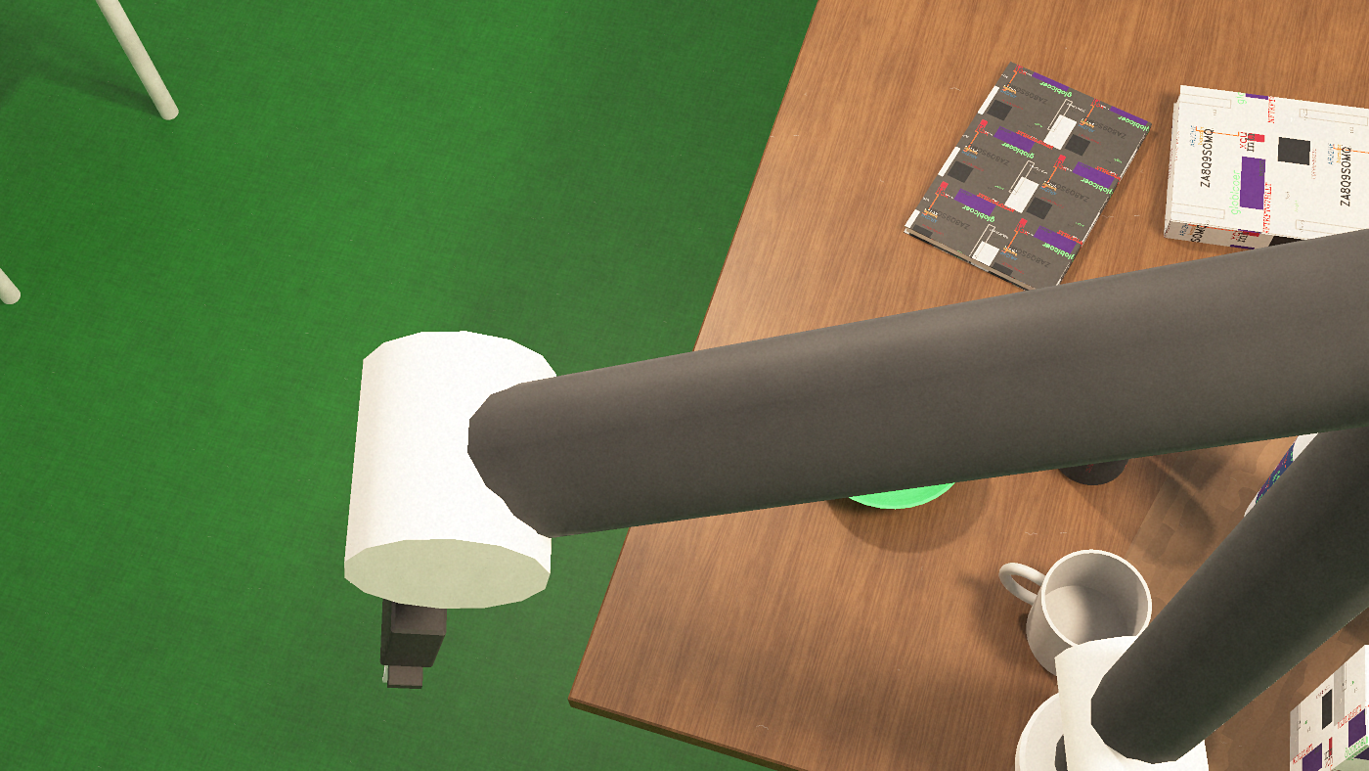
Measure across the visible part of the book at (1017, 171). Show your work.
True size ~ 15.7 cm
Endpoints: (961, 138), (1098, 219)
Size in pixels = sqrt((1098 - 961)**2 + (219 - 138)**2) = 159 px
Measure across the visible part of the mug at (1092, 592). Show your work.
True size ~ 10.0 cm
Endpoints: (1027, 621), (1139, 572)
Size in pixels = sqrt((1139 - 1027)**2 + (621 - 572)**2) = 122 px
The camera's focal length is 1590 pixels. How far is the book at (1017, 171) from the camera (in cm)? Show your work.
Distance from the camera = focal length * true size / size in pixels = 1590 * 15.7 / 159 = 157.0 cm
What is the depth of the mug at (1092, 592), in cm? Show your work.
Distance from the camera = focal length * true size / size in pixels = 1590 * 10.0 / 122 = 130.3 cm
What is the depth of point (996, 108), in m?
1.608
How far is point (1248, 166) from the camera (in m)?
1.540
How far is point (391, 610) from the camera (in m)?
0.887
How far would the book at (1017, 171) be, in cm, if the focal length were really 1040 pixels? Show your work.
Distance from the camera = focal length * true size / size in pixels = 1040 * 15.7 / 159 = 102.7 cm
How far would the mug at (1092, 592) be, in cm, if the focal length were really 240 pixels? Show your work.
Distance from the camera = focal length * true size / size in pixels = 240 * 10.0 / 122 = 19.7 cm
